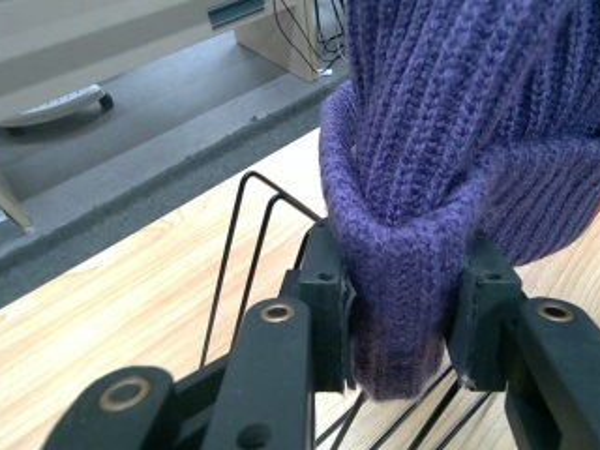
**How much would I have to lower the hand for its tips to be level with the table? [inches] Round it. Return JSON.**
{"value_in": 9}

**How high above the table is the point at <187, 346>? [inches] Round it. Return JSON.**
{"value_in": 0}

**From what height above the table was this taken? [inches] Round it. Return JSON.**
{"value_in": 13}

